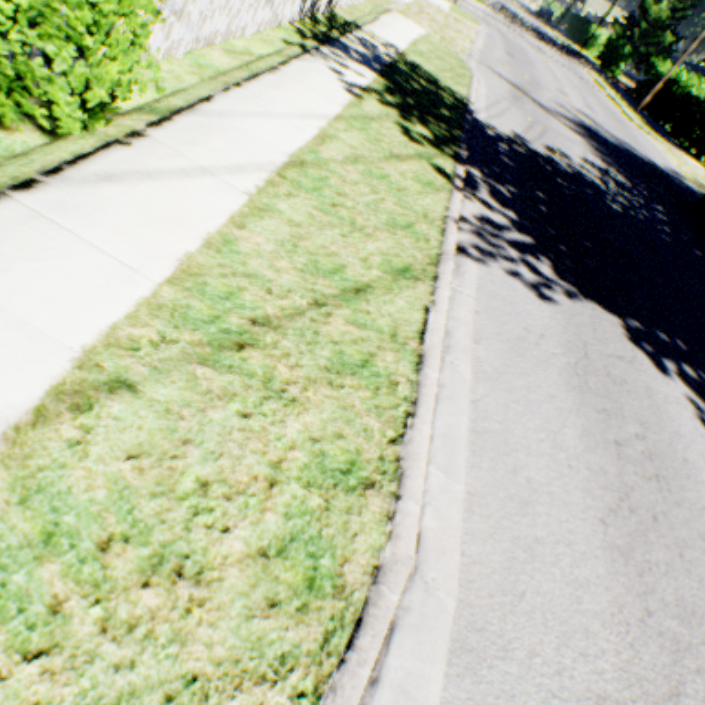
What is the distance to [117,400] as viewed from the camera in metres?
2.97

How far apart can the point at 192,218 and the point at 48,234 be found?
3.96 feet

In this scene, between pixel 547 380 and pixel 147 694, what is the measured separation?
4.55m

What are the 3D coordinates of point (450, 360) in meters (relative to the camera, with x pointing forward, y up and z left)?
(5.20, -0.04, -0.82)

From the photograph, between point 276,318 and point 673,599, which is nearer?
point 276,318

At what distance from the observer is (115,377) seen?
306 cm

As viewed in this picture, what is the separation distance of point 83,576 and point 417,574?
6.00 feet

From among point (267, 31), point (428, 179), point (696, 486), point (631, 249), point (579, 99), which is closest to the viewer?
point (696, 486)

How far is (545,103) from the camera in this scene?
1988 cm

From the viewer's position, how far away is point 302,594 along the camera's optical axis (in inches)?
112

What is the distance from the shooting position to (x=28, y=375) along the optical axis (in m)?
2.78

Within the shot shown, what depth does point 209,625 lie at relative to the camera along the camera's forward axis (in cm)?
251

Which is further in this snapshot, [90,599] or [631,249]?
[631,249]

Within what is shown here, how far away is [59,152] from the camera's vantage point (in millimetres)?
4109

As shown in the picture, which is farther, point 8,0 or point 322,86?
point 322,86

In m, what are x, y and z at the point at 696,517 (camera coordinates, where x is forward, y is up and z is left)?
(5.46, -1.35, -2.86)

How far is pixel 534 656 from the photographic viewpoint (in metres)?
3.49

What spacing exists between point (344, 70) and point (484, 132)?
3778 mm

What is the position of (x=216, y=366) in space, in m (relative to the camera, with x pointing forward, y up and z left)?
(3.51, -0.07, 0.84)

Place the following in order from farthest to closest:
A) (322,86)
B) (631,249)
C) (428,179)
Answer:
(631,249)
(322,86)
(428,179)

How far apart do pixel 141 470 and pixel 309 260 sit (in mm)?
2594

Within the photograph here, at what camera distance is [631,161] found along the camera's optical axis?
19.4 meters

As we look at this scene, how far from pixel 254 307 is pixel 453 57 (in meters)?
16.0
